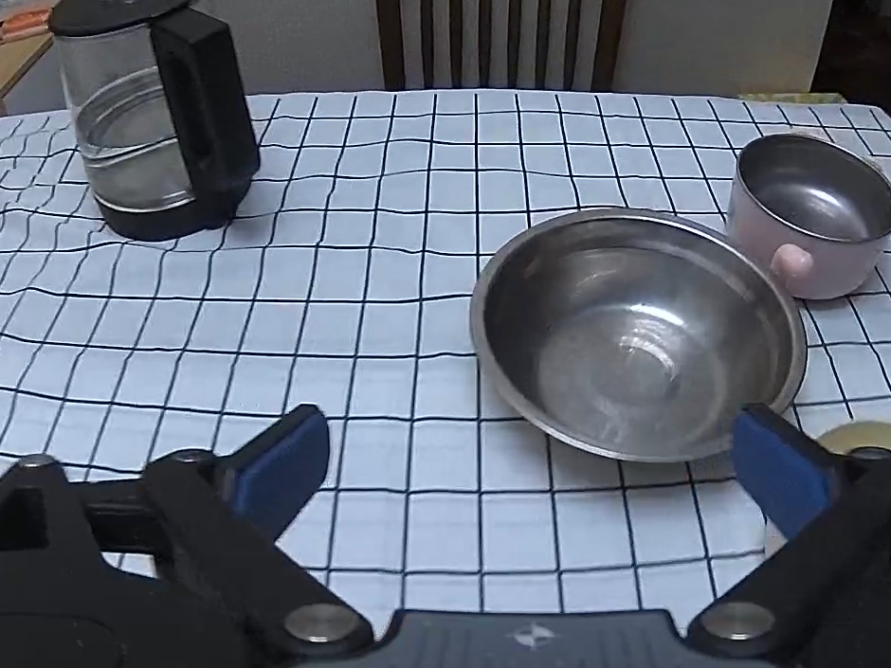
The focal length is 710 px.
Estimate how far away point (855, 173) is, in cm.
49.8
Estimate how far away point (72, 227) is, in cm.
48.5
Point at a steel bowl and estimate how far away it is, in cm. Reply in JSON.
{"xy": [621, 329], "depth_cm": 44.9}
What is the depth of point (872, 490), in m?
0.085
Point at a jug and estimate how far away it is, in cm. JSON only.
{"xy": [152, 81], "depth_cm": 41.7}
